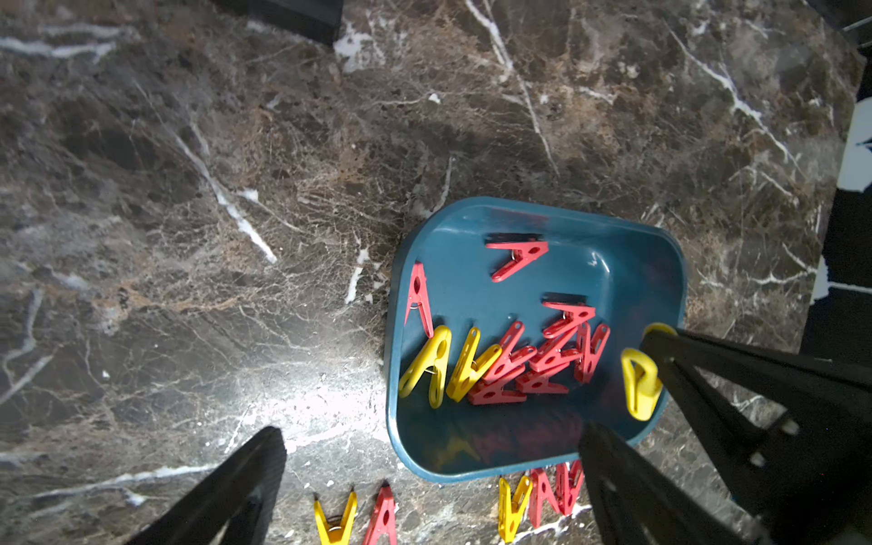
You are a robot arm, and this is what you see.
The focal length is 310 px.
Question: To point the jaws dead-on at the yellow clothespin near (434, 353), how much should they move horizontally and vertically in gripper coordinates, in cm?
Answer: The gripper should go 0.5 cm right and 7.1 cm down.

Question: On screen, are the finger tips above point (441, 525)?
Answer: Yes.

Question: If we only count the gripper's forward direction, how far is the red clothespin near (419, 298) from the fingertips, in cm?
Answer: 12.7 cm forward.

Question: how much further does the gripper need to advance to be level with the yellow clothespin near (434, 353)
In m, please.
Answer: 0.115 m or so.

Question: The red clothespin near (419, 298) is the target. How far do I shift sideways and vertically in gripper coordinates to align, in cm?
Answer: Aligning the claw with the red clothespin near (419, 298) in the end effector's frame takes 0.7 cm left and 3.3 cm down.

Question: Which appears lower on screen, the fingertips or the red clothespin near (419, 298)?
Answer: The fingertips are lower in the 2D image.

